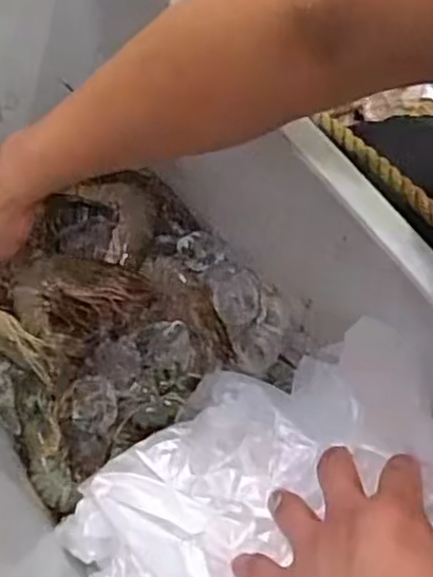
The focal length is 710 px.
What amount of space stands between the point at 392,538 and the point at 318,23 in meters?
0.218

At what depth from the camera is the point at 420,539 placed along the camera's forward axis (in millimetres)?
315

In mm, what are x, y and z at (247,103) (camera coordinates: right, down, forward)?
(15, -91, 340)

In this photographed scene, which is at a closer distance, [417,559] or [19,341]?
[417,559]

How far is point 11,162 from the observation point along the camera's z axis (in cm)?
42.3

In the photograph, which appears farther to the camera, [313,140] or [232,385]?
[232,385]

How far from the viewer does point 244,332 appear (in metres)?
0.580

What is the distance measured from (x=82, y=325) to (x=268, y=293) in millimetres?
157

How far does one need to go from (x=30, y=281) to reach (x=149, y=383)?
0.133 meters

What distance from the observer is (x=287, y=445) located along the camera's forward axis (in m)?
0.440

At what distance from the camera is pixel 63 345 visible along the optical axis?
0.573m

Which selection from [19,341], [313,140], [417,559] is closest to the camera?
[417,559]

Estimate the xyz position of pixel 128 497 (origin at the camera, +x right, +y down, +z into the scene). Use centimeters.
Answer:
(-5.3, 12.1, 42.2)

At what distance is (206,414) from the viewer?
49.4cm

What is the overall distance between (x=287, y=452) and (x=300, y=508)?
70mm

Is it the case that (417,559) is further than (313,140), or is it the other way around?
(313,140)

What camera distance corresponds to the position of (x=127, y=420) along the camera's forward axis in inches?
21.44

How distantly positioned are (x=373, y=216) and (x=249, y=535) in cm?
18.7

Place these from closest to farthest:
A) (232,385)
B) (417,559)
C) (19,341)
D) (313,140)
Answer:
(417,559), (313,140), (232,385), (19,341)

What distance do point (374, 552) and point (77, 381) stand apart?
318 mm

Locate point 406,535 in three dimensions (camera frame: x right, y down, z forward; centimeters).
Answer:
(7.8, 10.3, 31.6)

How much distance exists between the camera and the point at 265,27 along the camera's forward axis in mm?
306

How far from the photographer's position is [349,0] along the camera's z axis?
0.920ft
